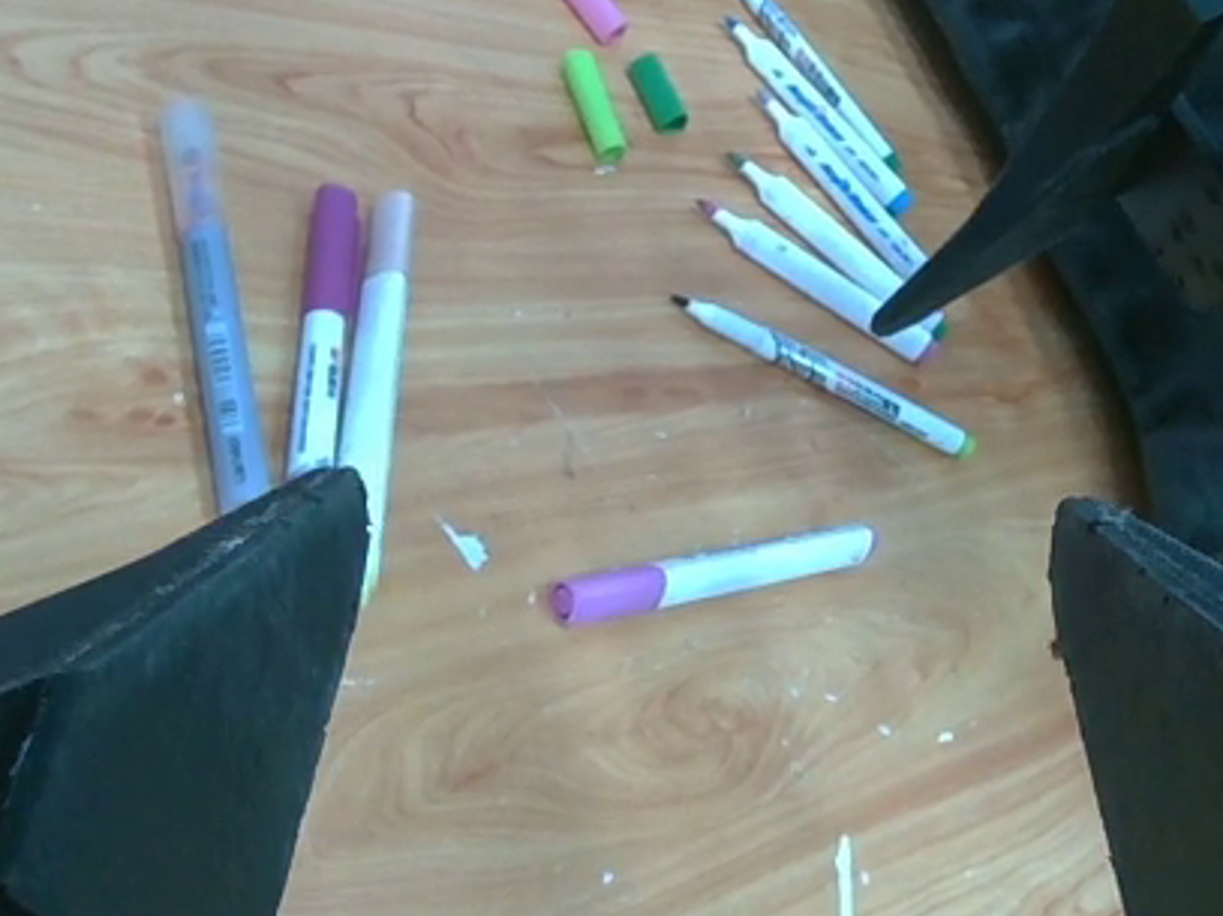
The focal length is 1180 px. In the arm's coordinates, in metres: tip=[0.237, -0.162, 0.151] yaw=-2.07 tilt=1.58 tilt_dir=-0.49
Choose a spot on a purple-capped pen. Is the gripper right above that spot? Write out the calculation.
Purple-capped pen: at (335, 214)
Going straight down, the gripper lands at: (306, 824)
Offset right in the image ≈ -0.036 m (as if seen from straight overhead; perspective puts the point's pixel right of the landing spot)
Offset up in the image ≈ 0.150 m
Image right, in the arm's axes = (cos(yaw), sin(yaw)) = (cos(-2.07), sin(-2.07)) = (-0.479, -0.878)
Image up, in the arm's axes = (-sin(yaw), cos(yaw)) = (0.878, -0.479)
Move = offset right × image right + offset up × image up = -0.036 × (-0.479, -0.878) + 0.150 × (0.878, -0.479) = (0.149, -0.040) m
Goal = tip + move = (0.237, -0.162) + (0.149, -0.040) = (0.386, -0.202) m
Length of the move = √(0.149² + (-0.040)²) = 0.154 m
Lined up (within 0.02 m)? 0.154 ≥ 0.02, so no
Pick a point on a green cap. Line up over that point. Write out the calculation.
Green cap: at (581, 70)
Going straight down, the gripper lands at: (306, 824)
Offset right in the image ≈ 0.026 m
Offset up in the image ≈ 0.263 m
Image right, in the arm's axes = (cos(yaw), sin(yaw)) = (cos(-2.07), sin(-2.07)) = (-0.479, -0.878)
Image up, in the arm's axes = (-sin(yaw), cos(yaw)) = (0.878, -0.479)
Move = offset right × image right + offset up × image up = 0.026 × (-0.479, -0.878) + 0.263 × (0.878, -0.479) = (0.218, -0.149) m
Goal = tip + move = (0.237, -0.162) + (0.218, -0.149) = (0.455, -0.311) m
Length of the move = √(0.218² + (-0.149)²) = 0.264 m
Already lined up (within 0.02 m)? 0.264 ≥ 0.02, so no
